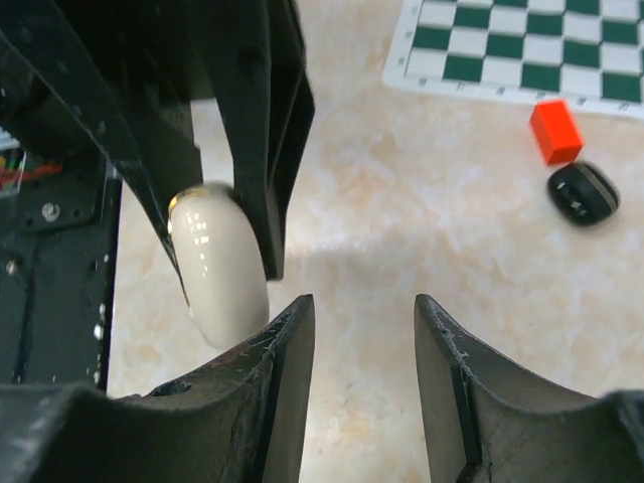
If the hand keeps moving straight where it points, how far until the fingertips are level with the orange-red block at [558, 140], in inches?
about 8.4 in
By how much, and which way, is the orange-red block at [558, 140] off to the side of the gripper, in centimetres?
right by 15.4 cm
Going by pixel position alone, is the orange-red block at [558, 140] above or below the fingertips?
above
